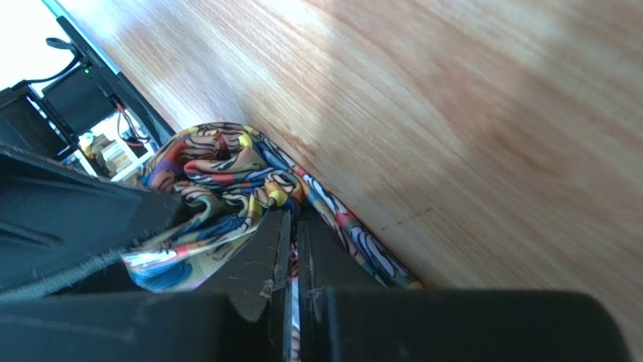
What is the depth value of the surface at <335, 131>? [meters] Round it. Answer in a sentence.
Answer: The depth of the surface at <335, 131> is 0.10 m.
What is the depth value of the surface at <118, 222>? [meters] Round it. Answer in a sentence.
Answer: The depth of the surface at <118, 222> is 0.14 m.
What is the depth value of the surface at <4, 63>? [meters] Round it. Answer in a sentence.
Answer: The depth of the surface at <4, 63> is 0.70 m.
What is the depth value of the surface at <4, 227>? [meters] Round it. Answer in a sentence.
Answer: The depth of the surface at <4, 227> is 0.14 m.
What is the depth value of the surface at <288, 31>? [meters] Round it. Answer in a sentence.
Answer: The depth of the surface at <288, 31> is 0.08 m.
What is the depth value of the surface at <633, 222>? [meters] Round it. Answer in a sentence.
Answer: The depth of the surface at <633, 222> is 0.05 m.
